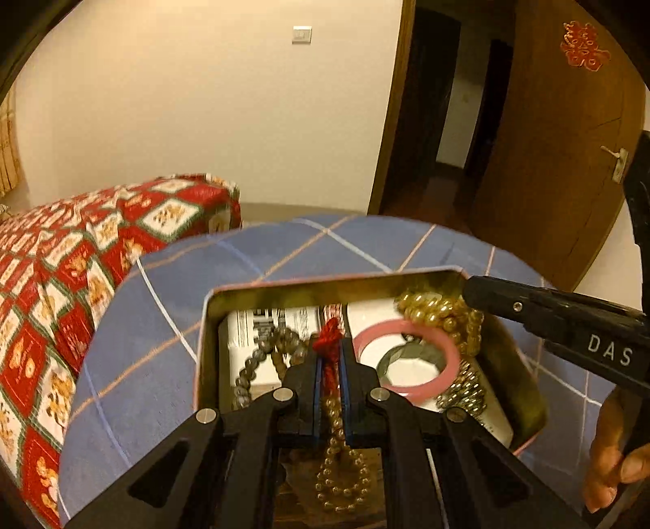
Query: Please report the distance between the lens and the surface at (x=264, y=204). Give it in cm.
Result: ~134.8 cm
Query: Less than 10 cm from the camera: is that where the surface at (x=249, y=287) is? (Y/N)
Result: N
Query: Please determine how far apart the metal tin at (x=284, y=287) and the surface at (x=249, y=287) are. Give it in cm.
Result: ~2.3 cm
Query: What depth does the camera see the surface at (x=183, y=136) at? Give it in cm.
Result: ~100.7 cm
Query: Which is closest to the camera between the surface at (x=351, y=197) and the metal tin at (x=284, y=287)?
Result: The metal tin at (x=284, y=287)
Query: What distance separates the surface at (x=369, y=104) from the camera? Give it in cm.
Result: ~97.3 cm
